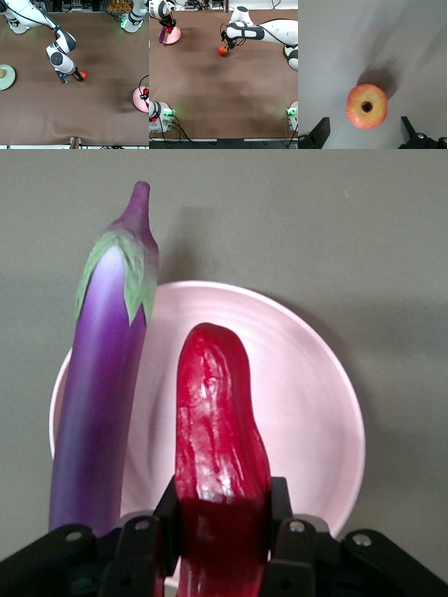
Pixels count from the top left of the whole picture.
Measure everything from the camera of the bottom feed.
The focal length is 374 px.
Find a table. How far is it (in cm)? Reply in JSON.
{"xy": [422, 231], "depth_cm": 21.8}
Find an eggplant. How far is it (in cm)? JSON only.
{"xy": [100, 395], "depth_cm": 19.1}
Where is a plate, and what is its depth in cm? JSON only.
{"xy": [316, 413], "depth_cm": 23.3}
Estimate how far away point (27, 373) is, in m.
0.265
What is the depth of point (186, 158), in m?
0.230
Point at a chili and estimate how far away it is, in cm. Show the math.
Location: (219, 452)
Opposite edges: (175, 460), (267, 460)
Apparent size = 267 - 175 = 92 px
True size: about 3.3 cm
Distance from the camera = focal length * true size / apparent size = 374 * 3.3 / 92 = 13.4 cm
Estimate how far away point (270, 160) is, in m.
0.223
